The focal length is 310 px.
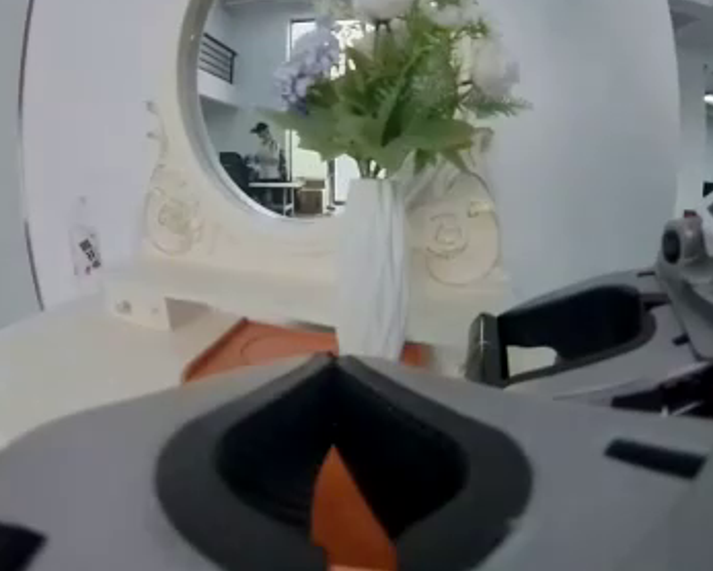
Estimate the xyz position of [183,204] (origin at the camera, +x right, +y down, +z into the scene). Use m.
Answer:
(-0.327, -0.141, 0.519)

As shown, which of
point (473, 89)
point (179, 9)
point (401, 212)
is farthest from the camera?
point (179, 9)

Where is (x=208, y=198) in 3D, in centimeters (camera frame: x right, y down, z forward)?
(-26.6, -14.8, 50.3)

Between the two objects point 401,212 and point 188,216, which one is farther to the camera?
point 188,216

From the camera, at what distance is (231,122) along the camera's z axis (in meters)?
0.494

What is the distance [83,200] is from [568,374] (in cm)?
76.2

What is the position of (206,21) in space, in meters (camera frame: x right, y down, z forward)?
(-0.294, -0.496, 0.414)

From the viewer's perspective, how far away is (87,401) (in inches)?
13.00

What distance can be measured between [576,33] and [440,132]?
17.04 inches

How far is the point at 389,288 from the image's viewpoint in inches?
10.75

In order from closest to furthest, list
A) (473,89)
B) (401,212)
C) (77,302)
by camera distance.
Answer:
1. (473,89)
2. (401,212)
3. (77,302)

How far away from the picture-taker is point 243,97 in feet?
1.559

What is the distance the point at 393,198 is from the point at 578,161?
1.291 ft

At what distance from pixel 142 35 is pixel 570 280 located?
0.940m

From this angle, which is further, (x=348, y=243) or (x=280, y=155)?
(x=280, y=155)

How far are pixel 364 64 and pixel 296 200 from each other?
348 mm

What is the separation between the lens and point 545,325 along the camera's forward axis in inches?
7.69

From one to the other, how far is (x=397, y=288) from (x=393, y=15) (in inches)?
8.44

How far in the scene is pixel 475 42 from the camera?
0.161 meters

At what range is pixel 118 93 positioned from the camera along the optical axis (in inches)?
19.32

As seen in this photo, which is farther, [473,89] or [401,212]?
[401,212]

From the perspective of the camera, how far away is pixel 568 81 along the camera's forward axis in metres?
0.376

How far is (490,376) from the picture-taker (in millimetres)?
159
